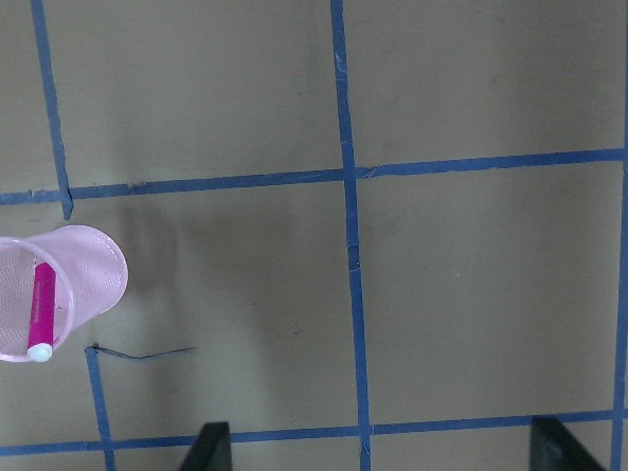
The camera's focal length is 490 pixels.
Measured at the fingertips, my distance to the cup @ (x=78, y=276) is 28 centimeters.
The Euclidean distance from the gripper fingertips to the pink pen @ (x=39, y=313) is 30 centimeters.
